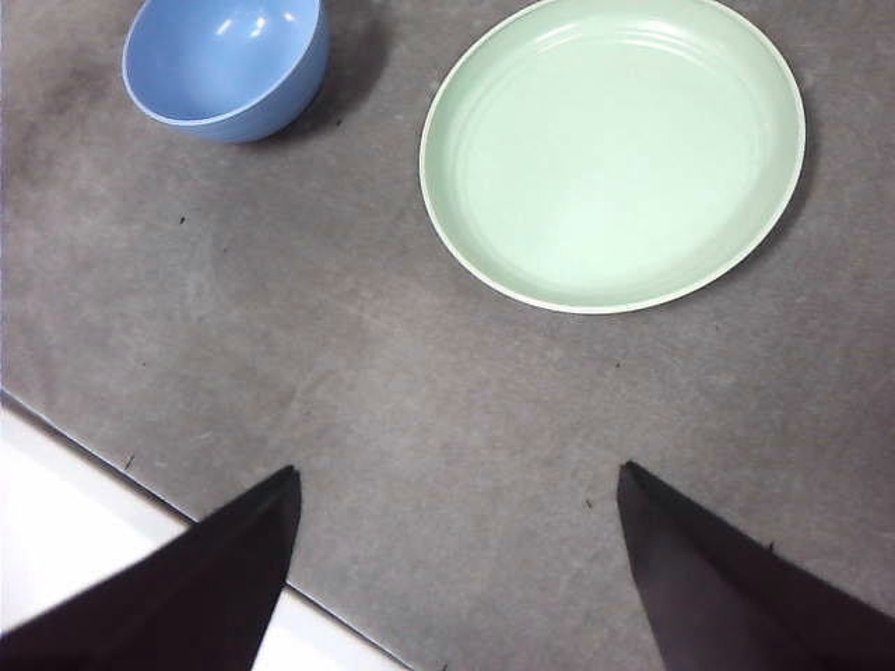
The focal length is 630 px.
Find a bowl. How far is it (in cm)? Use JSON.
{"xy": [224, 62], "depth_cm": 44.1}
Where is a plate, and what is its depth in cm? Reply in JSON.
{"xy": [613, 146], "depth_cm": 36.1}
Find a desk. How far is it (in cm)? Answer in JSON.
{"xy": [421, 392], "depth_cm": 34.7}
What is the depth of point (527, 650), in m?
0.297
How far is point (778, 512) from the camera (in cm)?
29.0
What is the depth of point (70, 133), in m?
0.471
